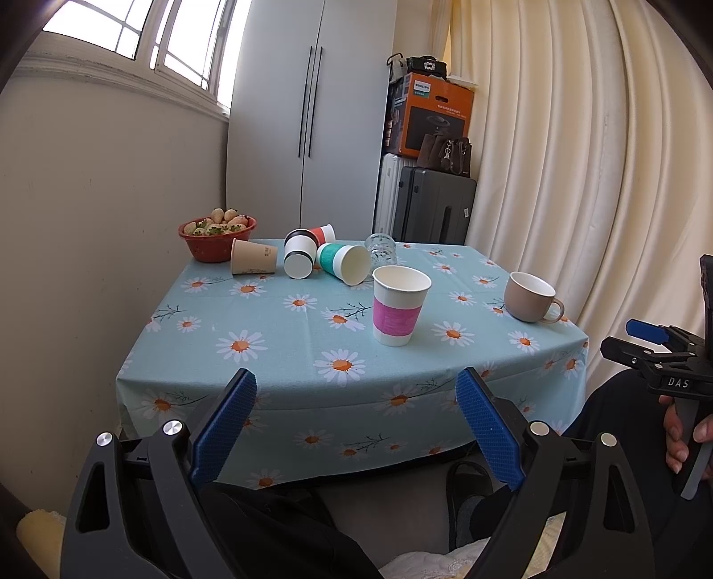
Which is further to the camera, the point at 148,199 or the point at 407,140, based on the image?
the point at 407,140

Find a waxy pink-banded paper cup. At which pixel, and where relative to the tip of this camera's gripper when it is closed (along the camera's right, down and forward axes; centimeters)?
[398,307], offset (4.7, -2.3, 19.3)

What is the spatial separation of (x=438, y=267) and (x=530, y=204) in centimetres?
80.0

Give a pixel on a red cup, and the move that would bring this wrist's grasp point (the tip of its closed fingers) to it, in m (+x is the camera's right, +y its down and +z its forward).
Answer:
[324,232], offset (-0.073, -0.175, 0.446)

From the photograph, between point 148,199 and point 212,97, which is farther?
point 212,97

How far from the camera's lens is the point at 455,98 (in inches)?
48.77

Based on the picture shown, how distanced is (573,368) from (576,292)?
1.705 ft

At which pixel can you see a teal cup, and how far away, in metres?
[345, 262], 0.473 metres

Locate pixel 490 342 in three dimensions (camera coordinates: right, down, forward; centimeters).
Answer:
(20.2, 6.8, 38.5)

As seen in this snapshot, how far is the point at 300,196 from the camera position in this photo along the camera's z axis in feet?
5.469

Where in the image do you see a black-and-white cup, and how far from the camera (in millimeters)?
(297, 255), 479 millimeters

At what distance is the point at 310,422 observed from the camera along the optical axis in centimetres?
31.2

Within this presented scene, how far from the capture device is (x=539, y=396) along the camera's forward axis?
44.2cm

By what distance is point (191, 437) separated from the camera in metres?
0.064

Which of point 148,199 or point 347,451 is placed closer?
point 347,451

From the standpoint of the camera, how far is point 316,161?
1577mm

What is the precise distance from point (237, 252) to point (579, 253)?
1088 millimetres

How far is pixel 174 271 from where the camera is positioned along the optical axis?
37.24 inches

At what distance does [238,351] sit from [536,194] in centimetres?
127.4

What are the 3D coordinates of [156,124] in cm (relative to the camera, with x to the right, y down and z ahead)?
(-66.3, -56.9, 58.0)

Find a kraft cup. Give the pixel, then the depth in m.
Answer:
(252, 257), 0.472 m

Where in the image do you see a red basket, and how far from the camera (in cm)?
[214, 242], 48.4 cm

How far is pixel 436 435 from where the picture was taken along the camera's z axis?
0.404 metres
